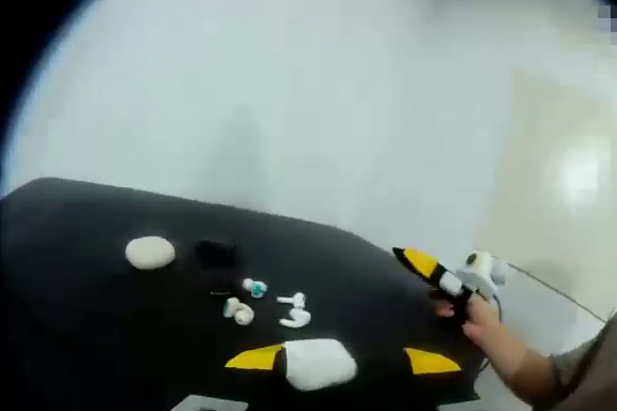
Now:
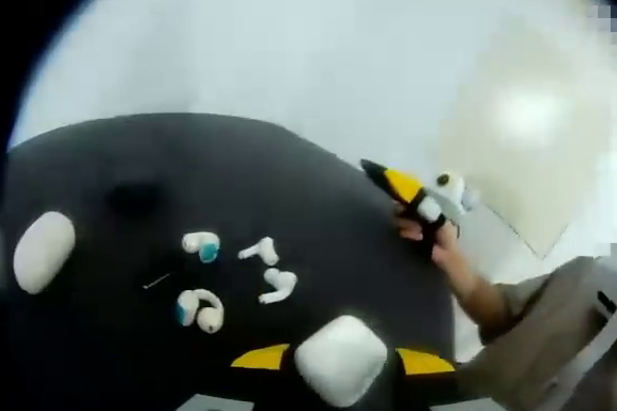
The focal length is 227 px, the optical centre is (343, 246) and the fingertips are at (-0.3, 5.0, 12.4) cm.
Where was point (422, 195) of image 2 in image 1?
[442, 270]
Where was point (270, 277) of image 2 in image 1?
[292, 313]
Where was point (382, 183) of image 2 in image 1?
[406, 263]
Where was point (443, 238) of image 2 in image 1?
[473, 312]
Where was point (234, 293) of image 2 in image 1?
[265, 316]
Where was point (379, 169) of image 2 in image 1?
[400, 251]
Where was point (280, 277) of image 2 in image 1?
[299, 314]
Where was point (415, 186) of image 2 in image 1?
[431, 262]
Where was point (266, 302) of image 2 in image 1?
[283, 324]
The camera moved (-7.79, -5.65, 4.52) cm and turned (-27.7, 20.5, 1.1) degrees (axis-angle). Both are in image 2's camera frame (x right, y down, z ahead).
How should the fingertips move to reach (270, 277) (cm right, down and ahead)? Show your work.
In image 1: (292, 313)
Lens distortion: small
With the camera's turn undone = (292, 313) rotated by (27.7, -20.5, -1.1) degrees = (197, 203)
Disparity in y = 203 - 277 = -74 px
Pixels from centre = 203 - 246 = -43 px
Depth = (focal length * move down - pixels from centre * move ahead) / disparity = (227 * (-5.65) - (-43) * 4.52) / (-74) = (-1282.55 - (-194.36)) / (-74) = -1088.19 / (-74) = 14.7 cm
Right of the camera ≈ -4.9 cm
Down from the camera ≈ 2.1 cm
From the fingertips = (right, down, depth) - fingertips = (-4.9, 2.1, 14.7) - (-0.3, 5.0, 12.4) = (-4.6, -2.9, 2.3) cm
If I closed now, would that point be between the fingertips? no
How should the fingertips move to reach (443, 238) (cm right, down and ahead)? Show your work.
In image 1: (473, 312)
Lens distortion: too large to triangulate
Estimated depth ≈ 32.4 cm
Right of the camera ≈ 15.4 cm
Down from the camera ≈ -1.2 cm
From the fingertips = (right, down, depth) - fingertips = (15.4, -1.2, 32.4) - (-0.3, 5.0, 12.4) = (15.7, -6.2, 20.0) cm
If I closed now, would that point be between the fingertips? no
